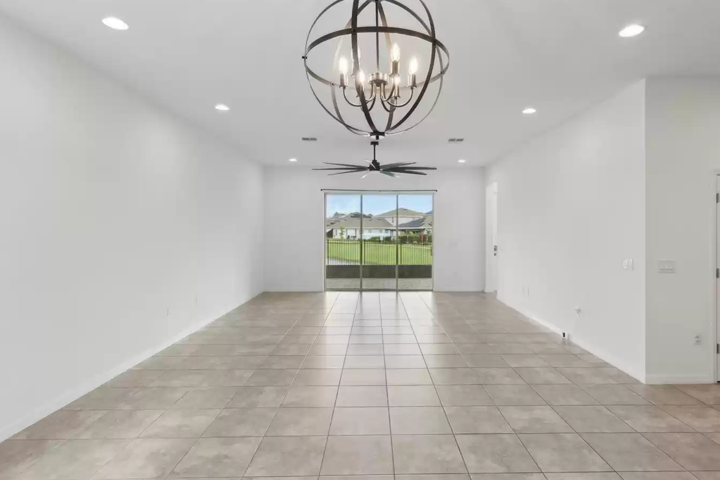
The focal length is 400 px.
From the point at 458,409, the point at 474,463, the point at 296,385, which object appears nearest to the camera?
the point at 474,463

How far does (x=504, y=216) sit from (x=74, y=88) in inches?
263

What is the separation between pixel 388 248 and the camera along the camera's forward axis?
9.63 meters

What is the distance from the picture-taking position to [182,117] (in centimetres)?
529

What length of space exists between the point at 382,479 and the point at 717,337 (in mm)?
3580

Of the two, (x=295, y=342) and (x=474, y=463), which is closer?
(x=474, y=463)

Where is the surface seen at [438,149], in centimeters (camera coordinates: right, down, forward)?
(141, -163, 702)

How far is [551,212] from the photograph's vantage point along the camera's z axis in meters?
5.56

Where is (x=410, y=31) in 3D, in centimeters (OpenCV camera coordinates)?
(20, -82, 155)

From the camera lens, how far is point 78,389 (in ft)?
11.7

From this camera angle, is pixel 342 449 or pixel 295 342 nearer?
pixel 342 449

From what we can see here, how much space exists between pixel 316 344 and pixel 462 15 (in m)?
3.98

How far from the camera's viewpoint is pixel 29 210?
3067 millimetres

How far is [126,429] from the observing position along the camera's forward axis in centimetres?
303

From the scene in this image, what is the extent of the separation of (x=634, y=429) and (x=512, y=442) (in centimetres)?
97

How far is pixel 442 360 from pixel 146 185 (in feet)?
12.5

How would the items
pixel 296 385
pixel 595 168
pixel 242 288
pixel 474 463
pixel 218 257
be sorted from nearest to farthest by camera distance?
pixel 474 463 → pixel 296 385 → pixel 595 168 → pixel 218 257 → pixel 242 288

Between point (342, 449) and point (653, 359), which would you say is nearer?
point (342, 449)

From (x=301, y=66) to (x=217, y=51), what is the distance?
2.23ft

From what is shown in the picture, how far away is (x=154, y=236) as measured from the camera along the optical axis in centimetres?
472

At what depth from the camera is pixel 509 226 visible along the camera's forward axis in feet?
24.0

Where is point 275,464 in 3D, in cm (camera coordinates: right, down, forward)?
(-52, 139, 252)

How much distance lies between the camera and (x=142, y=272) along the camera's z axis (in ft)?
14.7
